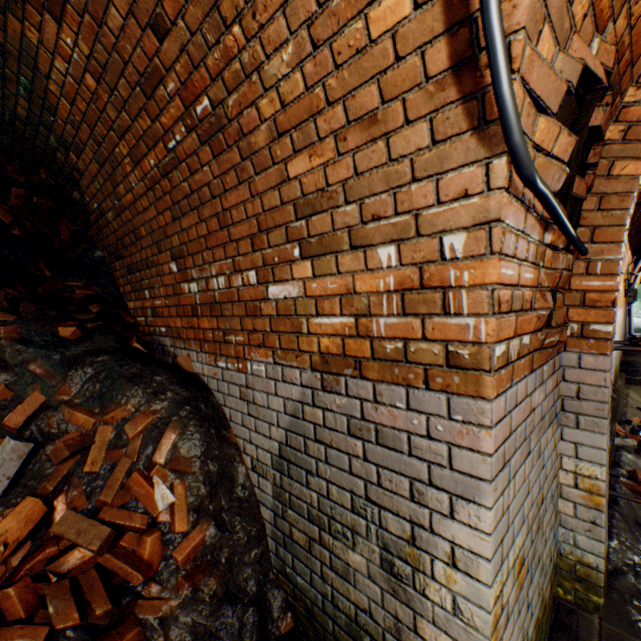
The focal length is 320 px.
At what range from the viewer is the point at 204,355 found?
8.11 feet

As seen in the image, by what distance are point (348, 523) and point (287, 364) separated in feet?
2.71

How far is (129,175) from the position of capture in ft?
8.51

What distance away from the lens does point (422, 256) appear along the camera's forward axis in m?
1.14

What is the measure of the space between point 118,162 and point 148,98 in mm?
884

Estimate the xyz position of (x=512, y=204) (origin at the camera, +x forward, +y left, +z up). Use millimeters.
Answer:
(1013, -606, 366)

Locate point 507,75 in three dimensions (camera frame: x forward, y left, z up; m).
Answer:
(0.81, -0.47, 0.62)

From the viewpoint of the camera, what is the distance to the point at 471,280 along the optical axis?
3.40ft

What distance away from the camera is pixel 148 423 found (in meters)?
2.10

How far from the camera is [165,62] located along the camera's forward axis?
1684mm

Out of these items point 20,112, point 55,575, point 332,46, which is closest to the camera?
point 332,46

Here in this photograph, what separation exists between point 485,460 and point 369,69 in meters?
1.38

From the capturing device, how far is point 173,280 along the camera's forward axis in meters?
2.71

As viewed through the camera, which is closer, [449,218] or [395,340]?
[449,218]

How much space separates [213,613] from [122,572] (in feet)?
1.78

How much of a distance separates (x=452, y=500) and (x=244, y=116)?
1.89m

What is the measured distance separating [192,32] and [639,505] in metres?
5.52

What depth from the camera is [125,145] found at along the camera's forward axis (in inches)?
93.5

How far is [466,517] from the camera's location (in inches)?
44.3

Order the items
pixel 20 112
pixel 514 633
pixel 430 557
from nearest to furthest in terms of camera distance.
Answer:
pixel 430 557, pixel 514 633, pixel 20 112

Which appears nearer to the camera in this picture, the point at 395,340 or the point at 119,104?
the point at 395,340

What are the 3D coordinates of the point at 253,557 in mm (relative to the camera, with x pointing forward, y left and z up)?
(1930, 401, -1426)

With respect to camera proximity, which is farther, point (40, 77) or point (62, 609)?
point (40, 77)
